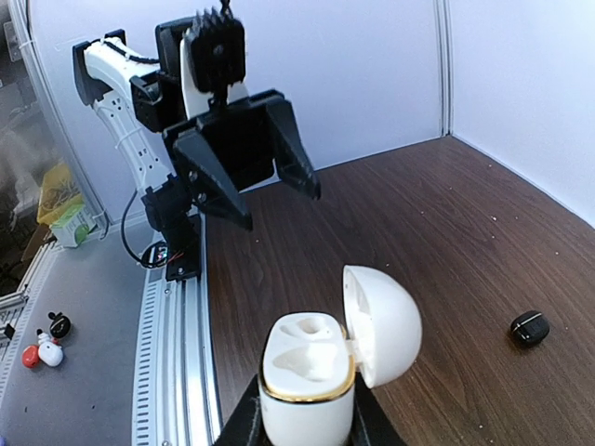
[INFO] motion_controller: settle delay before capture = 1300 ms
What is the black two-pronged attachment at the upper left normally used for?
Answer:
It is normally used for grasping and holding objects.
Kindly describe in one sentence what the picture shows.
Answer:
The picture shows a white, gold-banded object with an open lid held at the bottom of the view above a dark wooden surface, with a robotic arm at the upper left and a small black object to the right.
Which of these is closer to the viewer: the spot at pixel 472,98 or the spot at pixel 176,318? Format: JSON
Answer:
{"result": "spot at pixel 176,318"}
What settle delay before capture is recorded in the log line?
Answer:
1300 ms
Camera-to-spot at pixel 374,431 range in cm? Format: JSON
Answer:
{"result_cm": 6.0}
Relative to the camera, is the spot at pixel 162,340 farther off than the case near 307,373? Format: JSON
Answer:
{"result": true}
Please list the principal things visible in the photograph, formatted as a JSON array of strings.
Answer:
["robotic arm with a black gripper", "white object with a gold band and an open lid", "small black object", "dark wooden surface", "metal rail", "white wall panels", "small red, white and black objects"]
